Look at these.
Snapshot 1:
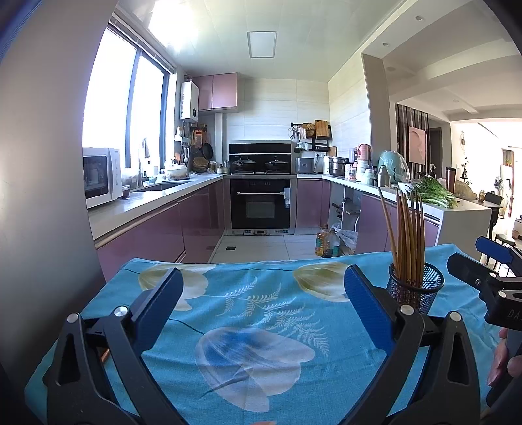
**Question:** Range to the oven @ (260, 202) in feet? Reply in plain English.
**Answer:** In camera coordinates, the oven @ (260, 202) has a depth of 8.2 ft.

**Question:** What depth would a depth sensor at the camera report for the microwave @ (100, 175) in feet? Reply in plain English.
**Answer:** From the viewpoint of this photo, the microwave @ (100, 175) is 2.0 ft away.

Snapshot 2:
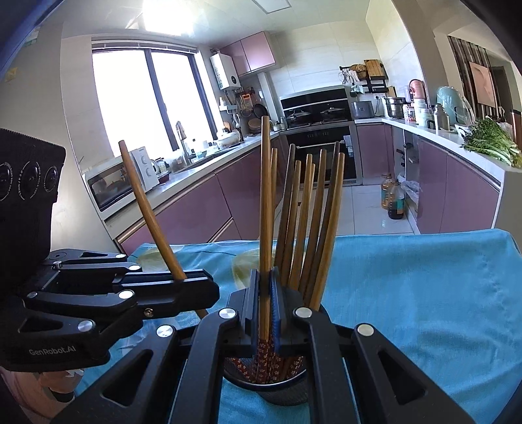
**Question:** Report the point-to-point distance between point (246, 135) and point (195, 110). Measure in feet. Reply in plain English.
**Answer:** The Euclidean distance from point (246, 135) to point (195, 110) measures 2.6 ft.

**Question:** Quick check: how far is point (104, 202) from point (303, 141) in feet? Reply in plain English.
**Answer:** Going straight from point (104, 202) to point (303, 141) covers 6.8 ft.

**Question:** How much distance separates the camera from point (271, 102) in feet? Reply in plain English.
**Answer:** Looking through the camera, point (271, 102) is about 7.9 ft away.

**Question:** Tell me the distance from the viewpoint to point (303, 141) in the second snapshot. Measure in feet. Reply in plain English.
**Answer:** In camera coordinates, point (303, 141) in the second snapshot has a depth of 7.1 ft.

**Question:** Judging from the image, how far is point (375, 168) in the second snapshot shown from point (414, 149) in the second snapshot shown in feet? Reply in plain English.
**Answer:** A straight line from point (375, 168) in the second snapshot shown to point (414, 149) in the second snapshot shown would be 3.0 ft long.

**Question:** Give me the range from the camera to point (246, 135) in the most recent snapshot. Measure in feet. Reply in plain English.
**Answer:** The z-distance from the camera to point (246, 135) in the most recent snapshot is 8.1 ft.

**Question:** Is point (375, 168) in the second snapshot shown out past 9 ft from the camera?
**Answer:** no

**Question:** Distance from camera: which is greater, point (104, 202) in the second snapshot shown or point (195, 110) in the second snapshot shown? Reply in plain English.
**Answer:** Seen from the camera, of point (104, 202) in the second snapshot shown and point (195, 110) in the second snapshot shown the further one is point (195, 110) in the second snapshot shown.

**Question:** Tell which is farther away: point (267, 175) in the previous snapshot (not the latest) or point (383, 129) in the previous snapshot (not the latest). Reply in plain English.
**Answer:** Of the two, point (267, 175) in the previous snapshot (not the latest) and point (383, 129) in the previous snapshot (not the latest), the farther is point (267, 175) in the previous snapshot (not the latest).

